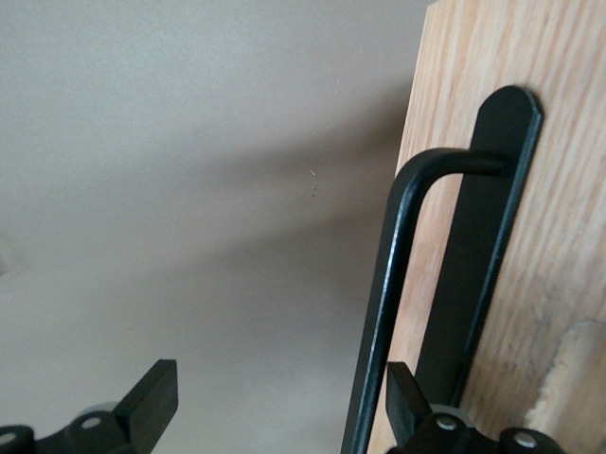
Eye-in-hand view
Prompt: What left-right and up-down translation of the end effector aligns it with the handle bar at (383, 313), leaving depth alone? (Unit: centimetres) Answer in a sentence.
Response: To center the handle bar at (383, 313) on the tool axis, the gripper moves 3.9 cm right and 3.0 cm up.

